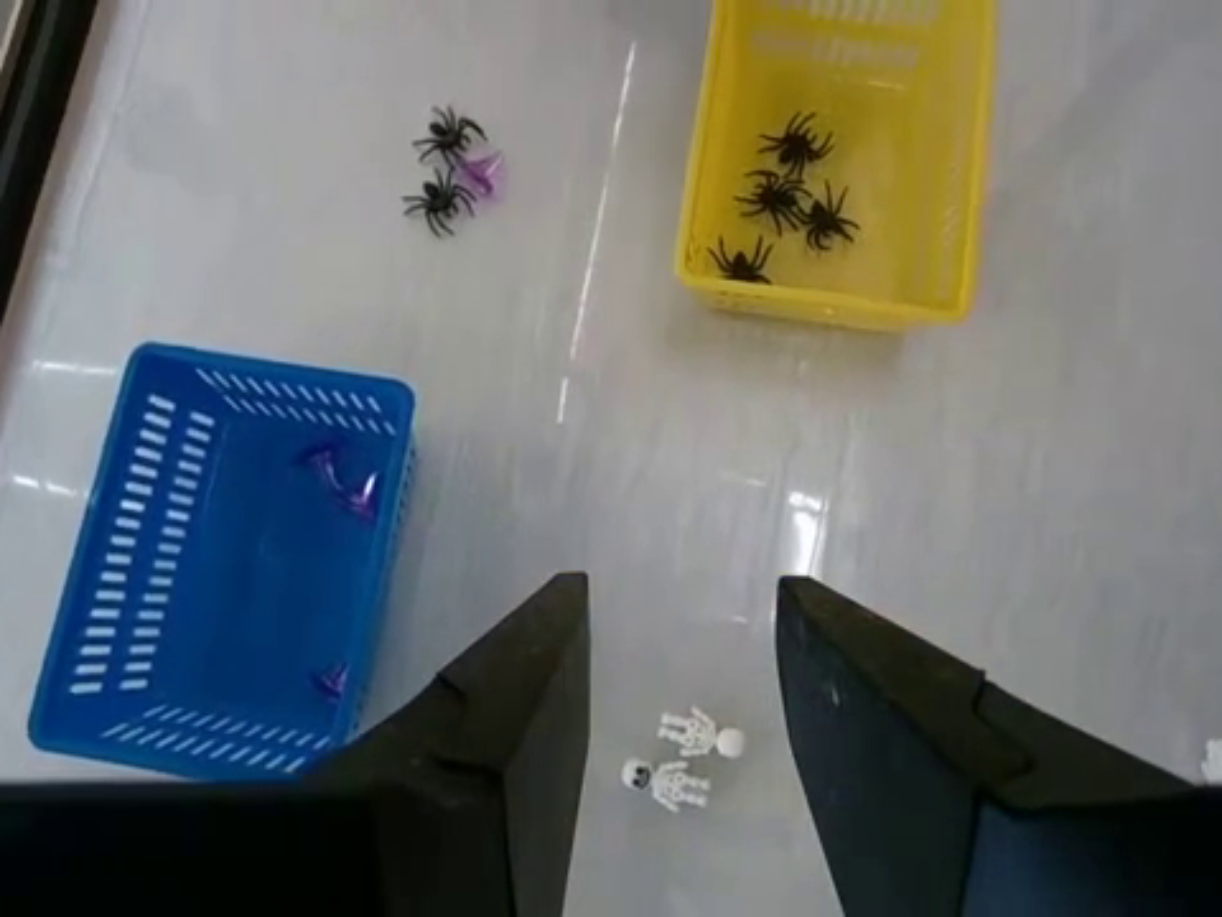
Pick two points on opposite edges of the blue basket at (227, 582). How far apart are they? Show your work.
Actual span: about 11.5 cm
Opposite edges: (81, 535), (382, 599)
Apparent span = sqrt((382 - 81)^2 + (599 - 535)^2) = 308 px
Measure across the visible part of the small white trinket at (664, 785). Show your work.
Actual span: about 3.4 cm
Opposite edges: (624, 783), (708, 788)
Apparent span = sqrt((708 - 624)^2 + (788 - 783)^2) = 84 px
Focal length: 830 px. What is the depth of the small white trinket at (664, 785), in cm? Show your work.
Distance = focal length * actual span / apparent span = 830 * 3.4 / 84 = 33.6 cm
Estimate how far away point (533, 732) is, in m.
0.066
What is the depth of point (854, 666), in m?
0.079
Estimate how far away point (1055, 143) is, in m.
0.378
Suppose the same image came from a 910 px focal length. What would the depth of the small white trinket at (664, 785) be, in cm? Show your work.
Distance = focal length * actual span / apparent span = 910 * 3.4 / 84 = 36.8 cm
